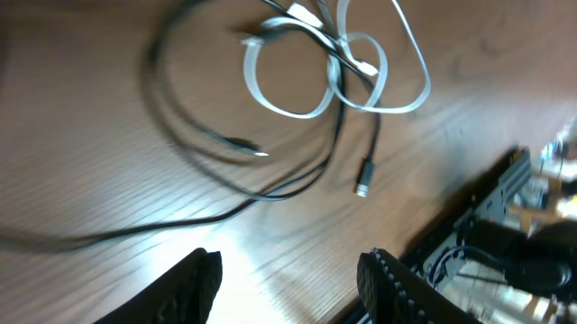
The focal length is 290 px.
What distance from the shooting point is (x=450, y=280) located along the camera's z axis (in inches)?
16.74

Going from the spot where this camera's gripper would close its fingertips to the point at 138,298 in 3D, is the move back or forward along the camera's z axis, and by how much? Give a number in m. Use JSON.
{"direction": "back", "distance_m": 0.034}

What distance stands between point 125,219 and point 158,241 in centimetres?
3.2

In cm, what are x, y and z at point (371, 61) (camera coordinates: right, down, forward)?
(8.9, -11.1, 32.0)

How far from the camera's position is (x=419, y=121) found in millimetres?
372

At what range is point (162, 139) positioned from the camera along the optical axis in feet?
0.753

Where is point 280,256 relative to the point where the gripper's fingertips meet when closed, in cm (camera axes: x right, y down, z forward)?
(-0.9, 6.3, 20.6)

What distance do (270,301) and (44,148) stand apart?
0.239 metres

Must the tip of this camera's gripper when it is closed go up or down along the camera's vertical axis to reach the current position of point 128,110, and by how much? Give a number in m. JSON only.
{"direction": "up", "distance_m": 0.072}

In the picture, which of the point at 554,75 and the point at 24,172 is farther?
the point at 554,75

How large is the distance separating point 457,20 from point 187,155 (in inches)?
14.92

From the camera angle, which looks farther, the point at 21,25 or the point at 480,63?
the point at 480,63

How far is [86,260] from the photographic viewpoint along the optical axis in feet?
0.711

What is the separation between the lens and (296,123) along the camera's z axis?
0.286 metres

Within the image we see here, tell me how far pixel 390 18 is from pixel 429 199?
0.243 metres

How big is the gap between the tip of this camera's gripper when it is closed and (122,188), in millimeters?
179

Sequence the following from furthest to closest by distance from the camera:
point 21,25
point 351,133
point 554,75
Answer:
point 554,75 > point 351,133 > point 21,25

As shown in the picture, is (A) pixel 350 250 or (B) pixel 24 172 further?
(A) pixel 350 250

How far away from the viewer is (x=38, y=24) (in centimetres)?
18.3

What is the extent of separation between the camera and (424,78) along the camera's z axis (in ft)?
1.197

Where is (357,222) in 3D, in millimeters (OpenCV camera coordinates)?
(79, 71, 347)

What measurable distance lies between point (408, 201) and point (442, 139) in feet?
0.325

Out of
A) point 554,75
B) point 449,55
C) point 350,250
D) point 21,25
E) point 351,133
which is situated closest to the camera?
point 21,25

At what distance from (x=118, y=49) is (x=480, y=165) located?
499 mm

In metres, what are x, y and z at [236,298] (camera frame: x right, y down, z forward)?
(-0.053, 0.133, 0.284)

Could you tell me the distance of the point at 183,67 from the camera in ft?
0.750

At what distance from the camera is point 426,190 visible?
40.1 cm
